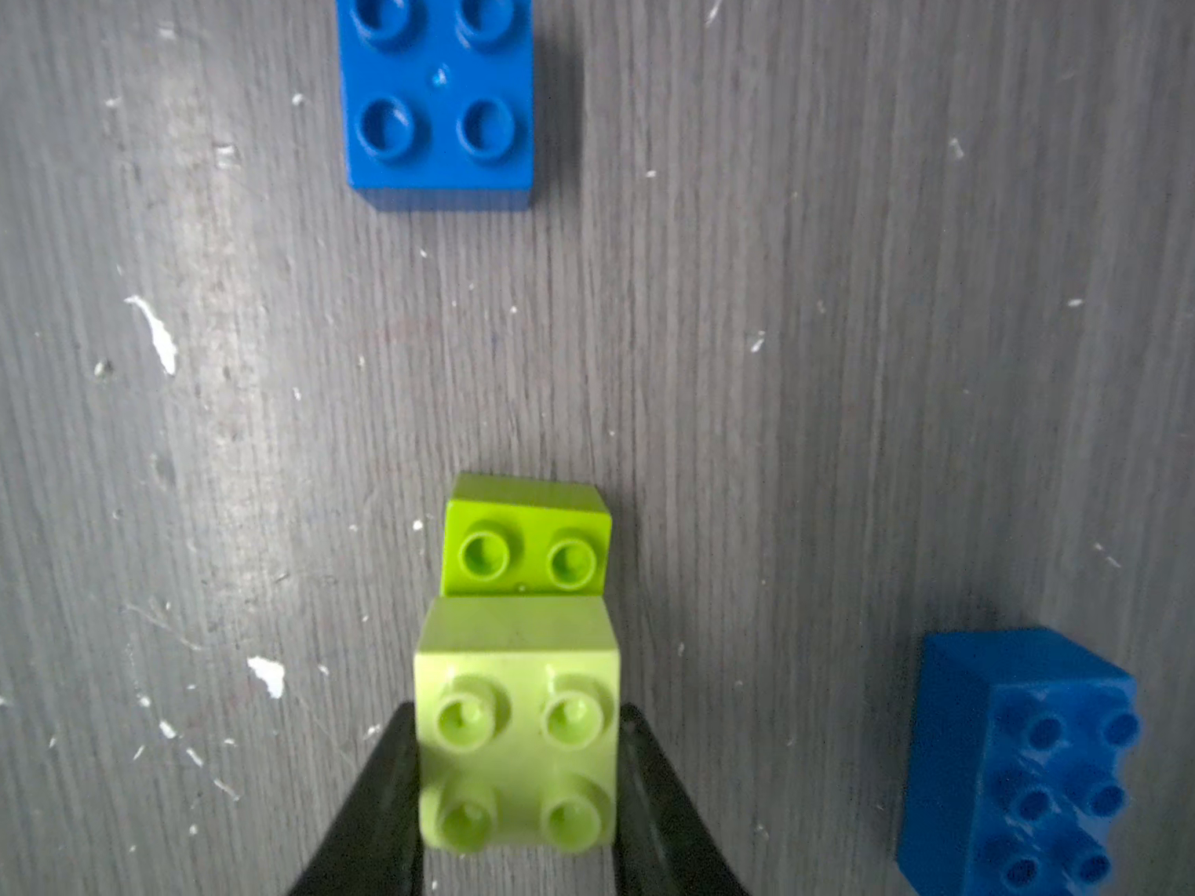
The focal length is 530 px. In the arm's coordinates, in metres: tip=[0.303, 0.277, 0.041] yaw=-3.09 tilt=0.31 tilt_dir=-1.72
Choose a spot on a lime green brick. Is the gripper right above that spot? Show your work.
Lime green brick: at (522, 540)
Spot straight below the gripper: (538, 730)
Offset right in the image ≈ -0.003 m
Offset up in the image ≈ 0.031 m
Image right, in the arm's axes = (cos(yaw), sin(yaw)) = (cos(-3.09), sin(-3.09)) = (-0.999, -0.052)
Image up, in the arm's axes = (-sin(yaw), cos(yaw)) = (0.052, -0.999)
Move = offset right · image right + offset up · image up = -0.003 · (-0.999, -0.052) + 0.031 · (0.052, -0.999) = (0.005, -0.031) m
Goal = tip + move = (0.303, 0.277) + (0.005, -0.031) = (0.308, 0.246) m
Distance to move = √(0.005² + (-0.031)²) = 0.031 m
Lined up (within 0.02 m)? 0.031 ≥ 0.02, so no
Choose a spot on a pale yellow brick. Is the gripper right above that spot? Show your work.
Pale yellow brick: at (514, 646)
Spot straight below the gripper: (538, 730)
Offset right in the image ≈ -0.005 m
Offset up in the image ≈ 0.021 m
Image right, in the arm's axes = (cos(yaw), sin(yaw)) = (cos(-3.09), sin(-3.09)) = (-0.999, -0.052)
Image up, in the arm's axes = (-sin(yaw), cos(yaw)) = (0.052, -0.999)
Move = offset right · image right + offset up · image up = -0.005 · (-0.999, -0.052) + 0.021 · (0.052, -0.999) = (0.006, -0.021) m
Goal = tip + move = (0.303, 0.277) + (0.006, -0.021) = (0.309, 0.256) m
Distance to move = √(0.006² + (-0.021)²) = 0.022 m
Lined up (within 0.02 m)? 0.022 ≥ 0.02, so no
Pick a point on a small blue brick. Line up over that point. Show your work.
Small blue brick: at (439, 78)
Spot straight below the gripper: (538, 730)
Offset right in the image ≈ -0.017 m
Offset up in the image ≈ 0.104 m
Image right, in the arm's axes = (cos(yaw), sin(yaw)) = (cos(-3.09), sin(-3.09)) = (-0.999, -0.052)
Image up, in the arm's axes = (-sin(yaw), cos(yaw)) = (0.052, -0.999)
Move = offset right · image right + offset up · image up = -0.017 · (-0.999, -0.052) + 0.104 · (0.052, -0.999) = (0.022, -0.103) m
Goal = tip + move = (0.303, 0.277) + (0.022, -0.103) = (0.325, 0.174) m
Distance to move = √(0.022² + (-0.103)²) = 0.105 m
Lined up already (within 0.02 m)? 0.105 ≥ 0.02, so no
